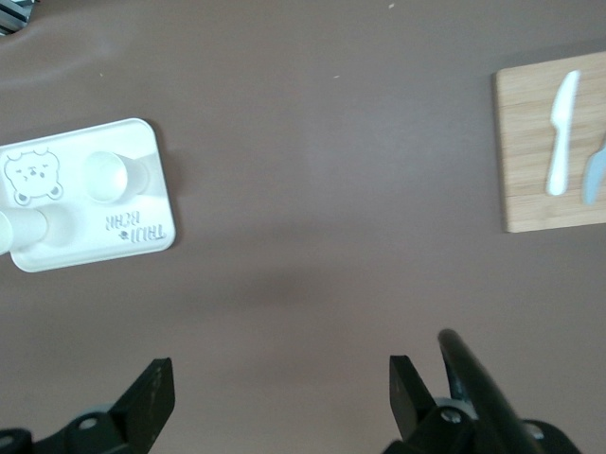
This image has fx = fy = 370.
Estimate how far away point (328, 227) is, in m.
0.588
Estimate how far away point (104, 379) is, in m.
0.664
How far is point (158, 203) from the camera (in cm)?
60.9
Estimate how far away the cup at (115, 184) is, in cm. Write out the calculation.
Real size ≈ 7.4 cm
Edge pixels: (115, 153), (115, 201)
Size in pixels = 201 - 153 = 48 px
Distance = focal length × real size / size in pixels = 370 × 7.4 / 48 = 57.0 cm
